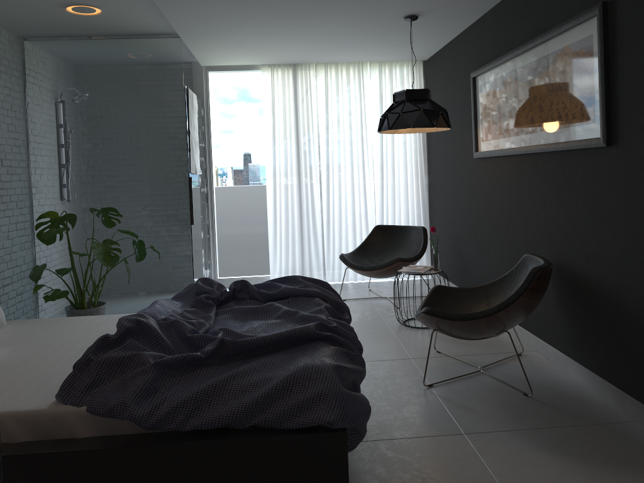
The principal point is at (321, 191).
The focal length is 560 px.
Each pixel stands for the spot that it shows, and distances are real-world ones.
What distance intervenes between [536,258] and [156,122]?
339cm

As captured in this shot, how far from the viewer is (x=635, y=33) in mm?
2583

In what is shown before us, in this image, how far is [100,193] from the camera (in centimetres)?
500

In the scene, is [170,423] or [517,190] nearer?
[170,423]

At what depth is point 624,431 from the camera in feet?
8.49

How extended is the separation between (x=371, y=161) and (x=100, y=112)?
9.50 ft

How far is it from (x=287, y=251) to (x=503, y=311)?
138 inches

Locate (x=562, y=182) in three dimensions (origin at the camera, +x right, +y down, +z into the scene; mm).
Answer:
(1434, -55, 3311)

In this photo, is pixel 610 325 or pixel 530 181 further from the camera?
pixel 530 181

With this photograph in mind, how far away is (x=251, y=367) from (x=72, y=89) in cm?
377

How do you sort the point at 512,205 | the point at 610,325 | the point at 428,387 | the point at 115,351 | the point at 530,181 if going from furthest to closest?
the point at 512,205
the point at 530,181
the point at 428,387
the point at 610,325
the point at 115,351

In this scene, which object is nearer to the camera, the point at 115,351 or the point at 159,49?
the point at 115,351

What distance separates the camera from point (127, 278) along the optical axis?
16.5 feet

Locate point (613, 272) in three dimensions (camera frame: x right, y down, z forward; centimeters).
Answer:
(149, 41, 283)

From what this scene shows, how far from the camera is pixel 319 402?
6.57ft

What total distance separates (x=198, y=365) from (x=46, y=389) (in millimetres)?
605

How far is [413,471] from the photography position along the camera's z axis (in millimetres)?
2311

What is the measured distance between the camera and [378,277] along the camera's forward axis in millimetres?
5222

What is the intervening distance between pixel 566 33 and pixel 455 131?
7.06 feet

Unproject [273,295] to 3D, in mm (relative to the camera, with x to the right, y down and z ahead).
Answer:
(-264, 571, 3049)

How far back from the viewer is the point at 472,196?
4893mm

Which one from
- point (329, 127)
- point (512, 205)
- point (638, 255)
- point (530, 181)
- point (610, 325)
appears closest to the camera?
point (638, 255)

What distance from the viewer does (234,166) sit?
6.33m
